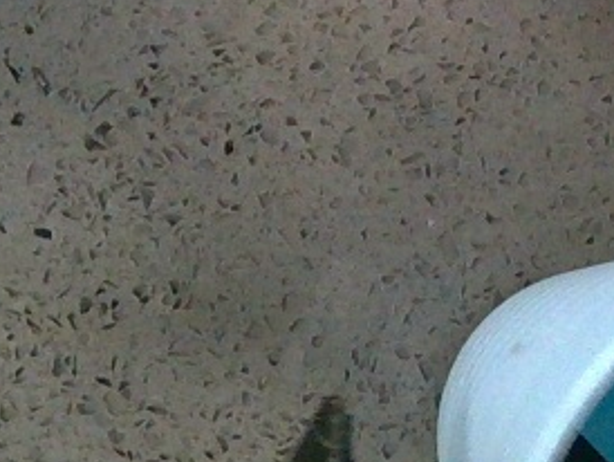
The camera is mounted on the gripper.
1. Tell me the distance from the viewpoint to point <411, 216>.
Depth: 15.7 centimeters.
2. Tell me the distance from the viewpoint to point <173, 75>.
Depth: 15.2 centimeters.
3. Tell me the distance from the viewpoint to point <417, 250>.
Depth: 15.7 centimeters.
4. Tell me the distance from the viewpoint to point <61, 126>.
Depth: 14.9 centimeters.
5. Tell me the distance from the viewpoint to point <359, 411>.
Depth: 15.4 centimeters.
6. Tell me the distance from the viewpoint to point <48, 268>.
Depth: 14.7 centimeters.
